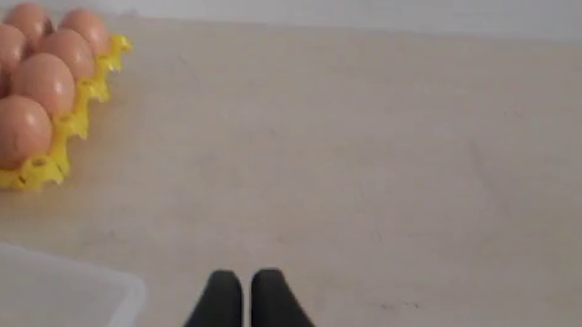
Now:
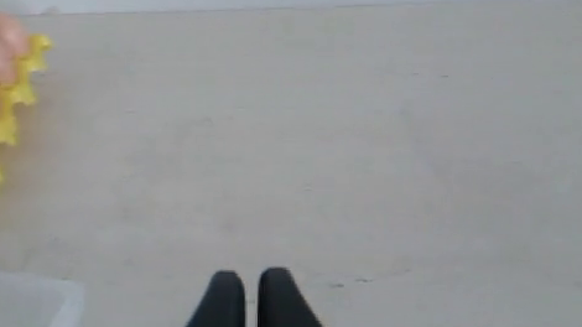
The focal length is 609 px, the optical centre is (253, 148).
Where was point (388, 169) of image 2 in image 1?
[452, 205]
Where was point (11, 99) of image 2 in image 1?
[88, 94]
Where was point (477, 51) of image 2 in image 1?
[554, 96]
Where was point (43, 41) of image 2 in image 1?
[123, 41]
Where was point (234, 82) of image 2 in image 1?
[301, 101]
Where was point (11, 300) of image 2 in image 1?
[73, 287]
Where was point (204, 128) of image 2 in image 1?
[268, 143]
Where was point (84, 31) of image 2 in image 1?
[159, 37]
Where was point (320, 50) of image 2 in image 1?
[390, 78]
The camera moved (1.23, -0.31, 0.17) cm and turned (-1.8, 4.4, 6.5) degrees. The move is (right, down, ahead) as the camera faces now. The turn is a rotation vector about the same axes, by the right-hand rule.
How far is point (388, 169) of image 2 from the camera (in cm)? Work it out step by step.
Same point in image 1: (452, 205)
Lens distortion: small
Without the rotation = (452, 205) rotated by (1.8, -4.4, -6.5) degrees = (405, 165)
Parallax in x = 405 - 388 = 17 px
Pixels from centre = 405 - 253 = 152 px
Depth = (focal length * move right - pixels from centre * move ahead) / parallax = (609 * 1.23 - 152 * 0.17) / 17 = (749.07 - 25.84) / 17 = 723.23 / 17 = 42.5 cm
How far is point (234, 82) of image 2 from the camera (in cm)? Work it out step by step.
Same point in image 1: (301, 101)
Lens distortion: small
Without the rotation = (301, 101) rotated by (1.8, -4.4, -6.5) degrees = (248, 79)
Parallax in x = 248 - 234 = 14 px
Pixels from centre = 248 - 253 = -5 px
Depth = (focal length * move right - pixels from centre * move ahead) / parallax = (609 * 1.23 - (-5) * 0.17) / 14 = (749.07 - (-0.85)) / 14 = 749.92 / 14 = 53.6 cm
